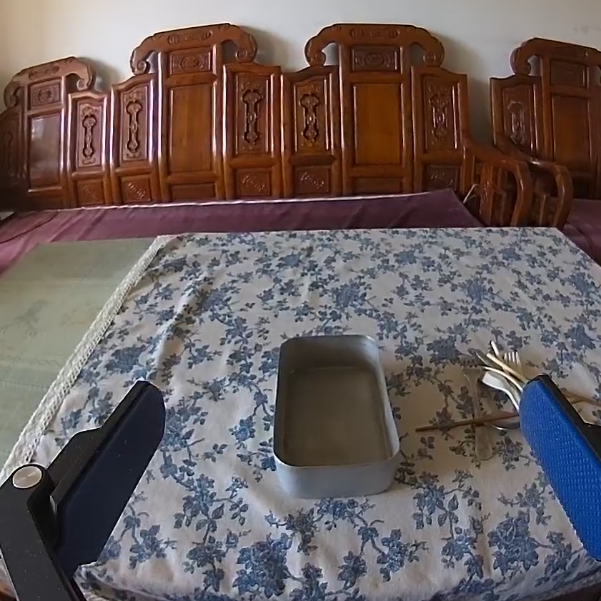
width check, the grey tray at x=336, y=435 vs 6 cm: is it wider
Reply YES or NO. YES
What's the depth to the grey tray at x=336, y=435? That's 47.1 cm.
